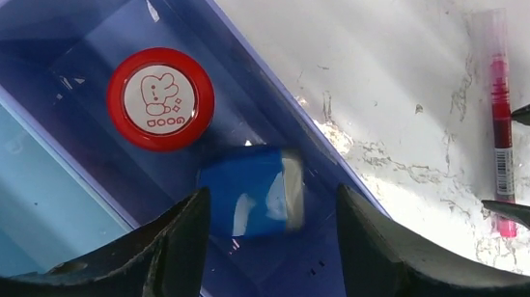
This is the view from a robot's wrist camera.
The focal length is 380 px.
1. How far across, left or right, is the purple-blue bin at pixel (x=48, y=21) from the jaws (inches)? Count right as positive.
-3.4
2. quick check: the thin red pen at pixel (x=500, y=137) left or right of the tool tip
right
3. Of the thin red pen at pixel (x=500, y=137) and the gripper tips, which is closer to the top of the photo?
The thin red pen at pixel (x=500, y=137).
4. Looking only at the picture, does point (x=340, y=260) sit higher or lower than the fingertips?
Lower.
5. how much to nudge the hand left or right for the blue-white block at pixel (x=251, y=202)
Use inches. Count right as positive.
-0.4
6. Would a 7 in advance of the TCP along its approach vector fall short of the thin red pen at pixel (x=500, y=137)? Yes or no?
No.
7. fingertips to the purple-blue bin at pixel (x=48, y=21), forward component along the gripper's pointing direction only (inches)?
2.0
